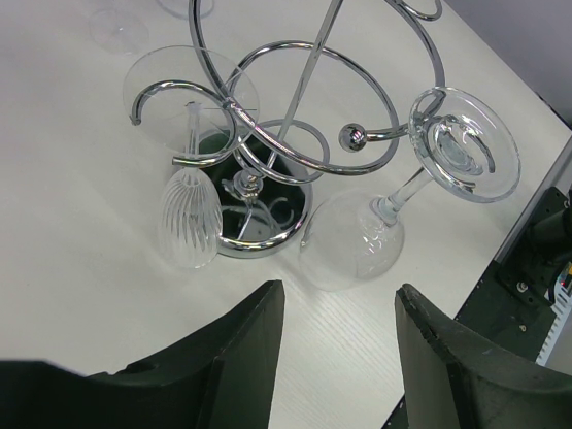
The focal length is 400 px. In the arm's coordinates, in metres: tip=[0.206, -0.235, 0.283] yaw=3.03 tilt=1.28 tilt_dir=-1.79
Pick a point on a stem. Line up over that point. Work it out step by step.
Stem: pixel (388, 207)
Going straight down, the gripper lands at: (247, 361)
Error right in the picture ~ 0.067 m
Error up in the picture ~ 0.089 m
Picture right, in the arm's axes = (cos(yaw), sin(yaw)) = (cos(3.03), sin(3.03)) = (-0.994, 0.111)
Picture up, in the arm's axes = (-sin(yaw), cos(yaw)) = (-0.111, -0.994)
Move = error right * picture right + error up * picture up = 0.067 * (-0.994, 0.111) + 0.089 * (-0.111, -0.994) = (-0.076, -0.081) m
Target = tip + move = (0.206, -0.235) + (-0.076, -0.081) = (0.130, -0.316) m
Length of the move = sqrt((-0.076)**2 + (-0.081)**2) = 0.111 m
Lined up before moving (within 0.02 m)? 0.111 >= 0.02, so no
